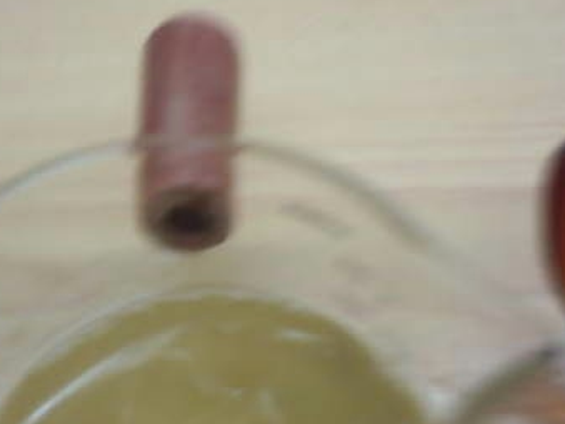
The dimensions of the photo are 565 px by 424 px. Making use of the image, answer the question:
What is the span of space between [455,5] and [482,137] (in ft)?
0.218

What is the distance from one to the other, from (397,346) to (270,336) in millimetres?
24

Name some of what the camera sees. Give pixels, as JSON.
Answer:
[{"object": "brown stub handle", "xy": [189, 122]}]

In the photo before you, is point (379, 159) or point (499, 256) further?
point (379, 159)

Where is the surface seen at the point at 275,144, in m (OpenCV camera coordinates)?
(-0.002, -0.017, 0.187)

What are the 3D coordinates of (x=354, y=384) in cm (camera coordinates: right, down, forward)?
(1.3, 3.1, 13.8)

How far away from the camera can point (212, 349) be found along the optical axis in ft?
0.469

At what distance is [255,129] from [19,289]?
72mm

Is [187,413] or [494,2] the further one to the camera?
[494,2]

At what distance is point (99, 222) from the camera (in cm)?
16.5

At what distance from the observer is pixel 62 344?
0.143 metres

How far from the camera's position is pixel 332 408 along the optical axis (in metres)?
0.134

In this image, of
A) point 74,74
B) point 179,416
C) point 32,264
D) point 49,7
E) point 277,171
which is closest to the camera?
point 179,416

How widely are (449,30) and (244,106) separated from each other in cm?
7.1

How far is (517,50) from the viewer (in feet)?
0.720

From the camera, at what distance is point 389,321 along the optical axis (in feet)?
0.488

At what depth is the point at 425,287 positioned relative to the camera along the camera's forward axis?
155 millimetres

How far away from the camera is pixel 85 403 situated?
13.4 cm
